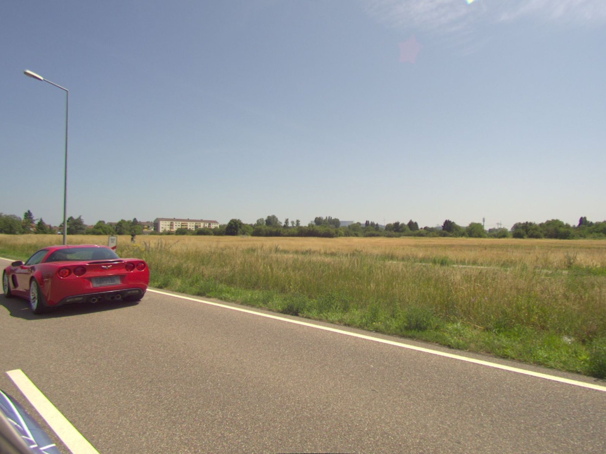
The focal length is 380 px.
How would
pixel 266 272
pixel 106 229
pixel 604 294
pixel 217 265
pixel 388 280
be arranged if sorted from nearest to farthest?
pixel 604 294 < pixel 388 280 < pixel 266 272 < pixel 217 265 < pixel 106 229

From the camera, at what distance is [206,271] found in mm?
11395

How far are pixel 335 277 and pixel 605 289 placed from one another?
205 inches

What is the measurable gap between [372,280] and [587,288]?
4230 mm

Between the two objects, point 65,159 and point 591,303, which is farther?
point 65,159

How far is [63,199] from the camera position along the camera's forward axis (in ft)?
61.0

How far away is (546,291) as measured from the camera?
691 cm

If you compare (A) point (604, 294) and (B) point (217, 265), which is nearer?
(A) point (604, 294)

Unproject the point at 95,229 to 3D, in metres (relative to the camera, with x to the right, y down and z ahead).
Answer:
(-7.50, 0.08, 13.98)

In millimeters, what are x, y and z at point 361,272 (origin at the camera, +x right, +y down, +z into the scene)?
(1596, 1199, 10244)

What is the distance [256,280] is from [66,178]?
14250 millimetres

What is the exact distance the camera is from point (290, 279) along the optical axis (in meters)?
8.91

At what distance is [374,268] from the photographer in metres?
10.5

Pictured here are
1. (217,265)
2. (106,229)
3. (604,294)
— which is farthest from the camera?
(106,229)

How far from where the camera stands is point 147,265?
6.48 metres

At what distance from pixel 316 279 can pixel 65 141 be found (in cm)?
1645

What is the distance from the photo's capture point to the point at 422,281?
8830mm

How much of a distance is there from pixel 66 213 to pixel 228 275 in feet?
41.7

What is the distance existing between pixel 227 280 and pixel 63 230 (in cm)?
1248

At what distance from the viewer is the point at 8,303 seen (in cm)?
820

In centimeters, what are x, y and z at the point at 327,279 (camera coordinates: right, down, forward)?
(58, 119, 875)

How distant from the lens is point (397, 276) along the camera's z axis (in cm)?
943

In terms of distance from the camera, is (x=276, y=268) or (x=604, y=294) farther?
(x=276, y=268)
